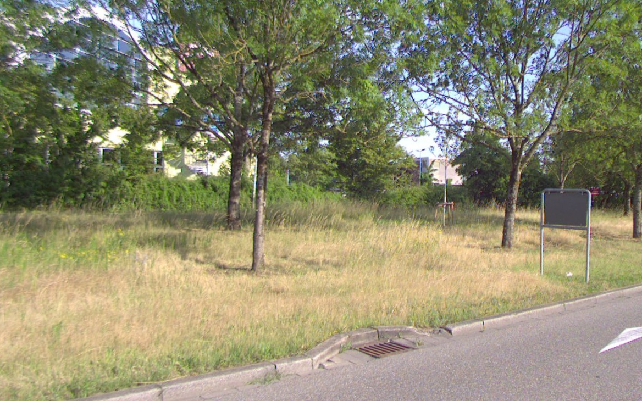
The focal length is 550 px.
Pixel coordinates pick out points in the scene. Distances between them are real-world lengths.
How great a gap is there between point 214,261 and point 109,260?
241 centimetres

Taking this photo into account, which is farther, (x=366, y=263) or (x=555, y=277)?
(x=366, y=263)

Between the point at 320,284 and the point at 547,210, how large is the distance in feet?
15.7

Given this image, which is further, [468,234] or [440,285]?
[468,234]

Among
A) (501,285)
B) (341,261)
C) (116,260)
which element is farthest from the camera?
(341,261)

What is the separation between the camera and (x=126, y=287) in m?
8.38

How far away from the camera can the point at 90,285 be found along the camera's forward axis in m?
8.55

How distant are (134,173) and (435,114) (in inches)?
724

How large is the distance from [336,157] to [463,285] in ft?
89.5

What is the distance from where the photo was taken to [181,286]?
8520 mm

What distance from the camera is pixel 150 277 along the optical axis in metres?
8.97

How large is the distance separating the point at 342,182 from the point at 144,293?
28712 mm

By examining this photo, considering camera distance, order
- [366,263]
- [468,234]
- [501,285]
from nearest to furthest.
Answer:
[501,285] → [366,263] → [468,234]

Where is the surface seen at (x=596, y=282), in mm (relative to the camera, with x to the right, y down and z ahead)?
(4900, 1407, 9310)

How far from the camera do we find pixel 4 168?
1016 inches

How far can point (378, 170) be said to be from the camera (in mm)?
36097

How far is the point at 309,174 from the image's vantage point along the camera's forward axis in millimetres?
36211

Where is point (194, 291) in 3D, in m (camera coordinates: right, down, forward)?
(-1.73, 1.23, 7.80)

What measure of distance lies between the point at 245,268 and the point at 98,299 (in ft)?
12.7

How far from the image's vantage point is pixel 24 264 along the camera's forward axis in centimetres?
987

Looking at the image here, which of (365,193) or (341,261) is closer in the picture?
(341,261)

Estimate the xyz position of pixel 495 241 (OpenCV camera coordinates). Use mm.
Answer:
(5873, 1341, 17843)

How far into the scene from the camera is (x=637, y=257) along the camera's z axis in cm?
1361
